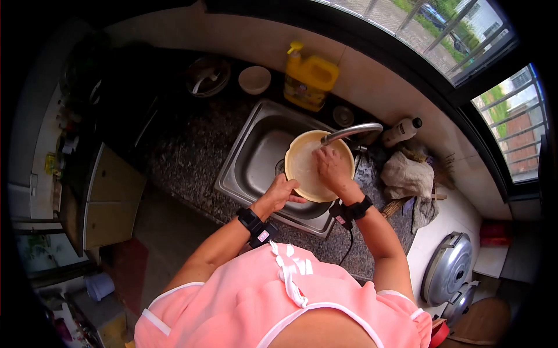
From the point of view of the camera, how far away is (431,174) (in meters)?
0.448

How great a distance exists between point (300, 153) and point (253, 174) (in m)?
0.297

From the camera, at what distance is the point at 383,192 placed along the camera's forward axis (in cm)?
56.9

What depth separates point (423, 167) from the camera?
0.470m

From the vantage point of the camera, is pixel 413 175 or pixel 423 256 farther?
pixel 423 256

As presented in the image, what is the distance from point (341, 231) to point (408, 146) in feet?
1.256

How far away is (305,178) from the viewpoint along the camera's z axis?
1.535 feet

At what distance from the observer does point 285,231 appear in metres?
0.545

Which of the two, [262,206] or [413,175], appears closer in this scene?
[262,206]

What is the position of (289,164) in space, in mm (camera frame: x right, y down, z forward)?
(22, -25, 460)

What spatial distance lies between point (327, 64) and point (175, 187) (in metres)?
0.604

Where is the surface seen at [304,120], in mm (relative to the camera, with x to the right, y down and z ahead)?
(85, -198, 629)

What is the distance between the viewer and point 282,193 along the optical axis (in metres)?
0.403

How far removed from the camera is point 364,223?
345 mm

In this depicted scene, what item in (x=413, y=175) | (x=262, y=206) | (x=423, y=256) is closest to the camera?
(x=262, y=206)

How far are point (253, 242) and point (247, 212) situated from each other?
0.219 ft

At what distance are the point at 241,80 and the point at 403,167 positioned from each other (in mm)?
617

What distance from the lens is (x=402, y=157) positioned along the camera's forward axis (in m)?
0.506

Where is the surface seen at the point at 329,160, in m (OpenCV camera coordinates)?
(0.114, -0.032, 0.408)

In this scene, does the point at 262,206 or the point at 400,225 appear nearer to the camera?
the point at 262,206

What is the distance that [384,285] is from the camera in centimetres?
24.1

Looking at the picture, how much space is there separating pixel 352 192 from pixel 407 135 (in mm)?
302

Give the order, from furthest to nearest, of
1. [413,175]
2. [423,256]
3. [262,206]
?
[423,256] → [413,175] → [262,206]
